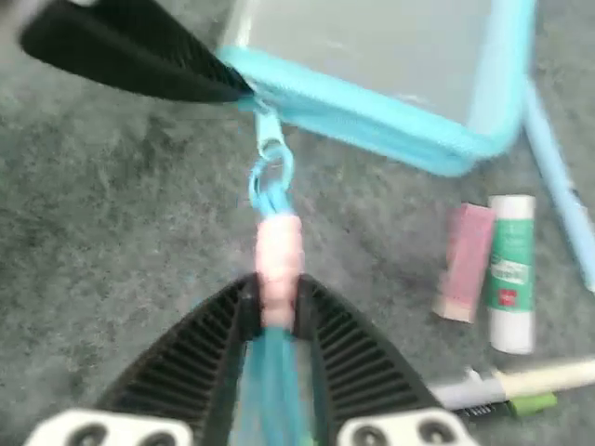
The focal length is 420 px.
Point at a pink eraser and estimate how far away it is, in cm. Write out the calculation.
Location: (463, 262)
Opposite edges: (453, 319), (478, 205)
Apparent size = sqrt((478 - 453)^2 + (319 - 205)^2) = 117 px
Real size: about 5.8 cm
Depth = focal length * real size / apparent size = 420 * 5.8 / 117 = 20.8 cm
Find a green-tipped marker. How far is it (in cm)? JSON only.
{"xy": [533, 405], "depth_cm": 22.4}
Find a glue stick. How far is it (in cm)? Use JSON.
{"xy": [509, 275], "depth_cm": 21.3}
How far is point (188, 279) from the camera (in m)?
0.206
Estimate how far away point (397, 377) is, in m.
0.091
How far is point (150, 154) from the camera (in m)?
0.201
